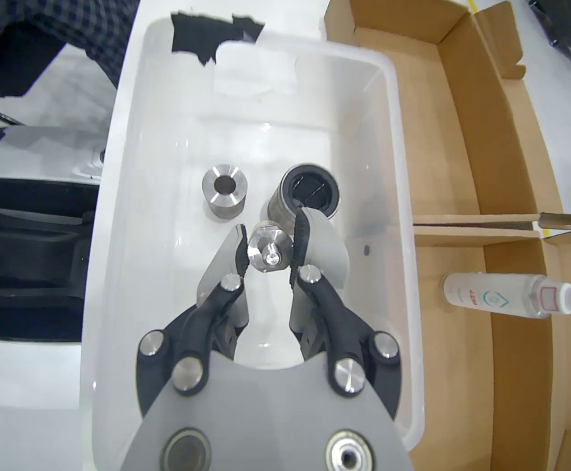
(1) I'm trying to figure out how much farther back point x=198, y=112 is than the black-lined bearing at x=311, y=188. Any idea? (in cm) A rough figure will do. Digits only.
Solution: 4
(2) Check: point x=370, y=128 nearer than 28 cm to camera?
Solution: yes
(3) How far from the camera would you say the steel bushing at x=225, y=190 is? (in cm) A rough figure will do. Digits only.
Solution: 18
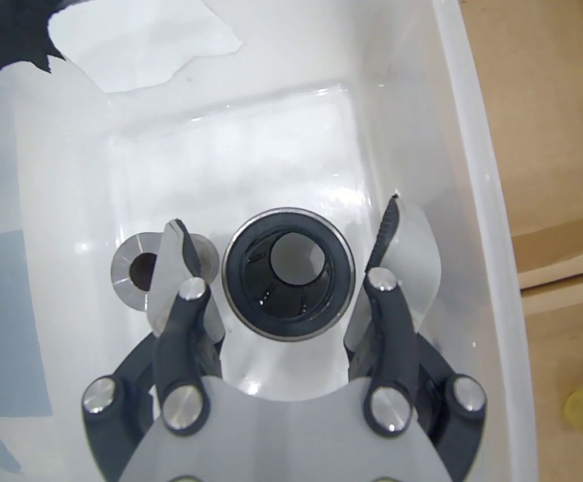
(4) I'm trying to figure out how much farther back point x=56, y=395 is than point x=495, y=405. Any idea? (in cm) A rough figure will do. Digits only.
Solution: 11
(5) Check: the small silver sleeve at x=135, y=271 nearer than 25 cm to camera?
Solution: yes
(6) How far from the camera would you say point x=328, y=22 is? (in cm) A rough figure will do. Digits only.
Solution: 12
